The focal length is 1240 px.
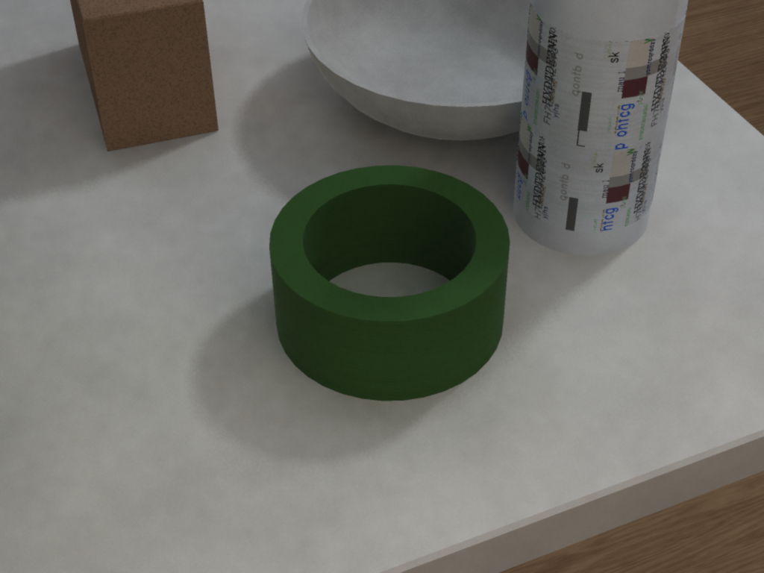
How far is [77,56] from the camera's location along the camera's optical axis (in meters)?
0.741

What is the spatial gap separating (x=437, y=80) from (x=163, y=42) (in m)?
0.163

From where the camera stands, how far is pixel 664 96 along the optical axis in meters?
0.557

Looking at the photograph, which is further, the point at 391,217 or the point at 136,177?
the point at 136,177

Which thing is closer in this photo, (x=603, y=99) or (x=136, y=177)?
(x=603, y=99)

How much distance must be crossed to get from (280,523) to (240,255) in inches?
6.43

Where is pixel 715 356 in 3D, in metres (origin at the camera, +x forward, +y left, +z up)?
(0.554, -0.149, -0.031)

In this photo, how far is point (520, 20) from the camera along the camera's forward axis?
733mm

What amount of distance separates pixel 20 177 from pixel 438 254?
23.2cm

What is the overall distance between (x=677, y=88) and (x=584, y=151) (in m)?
0.176

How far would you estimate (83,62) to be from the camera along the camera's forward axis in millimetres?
731

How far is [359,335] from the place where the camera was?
1.674 ft

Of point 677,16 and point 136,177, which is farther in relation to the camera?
point 136,177

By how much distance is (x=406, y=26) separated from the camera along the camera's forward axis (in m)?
0.738

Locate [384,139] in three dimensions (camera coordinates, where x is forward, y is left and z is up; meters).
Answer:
(0.677, -0.001, 0.080)

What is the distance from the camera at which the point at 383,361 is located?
0.519m

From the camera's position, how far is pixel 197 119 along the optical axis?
67.4 centimetres
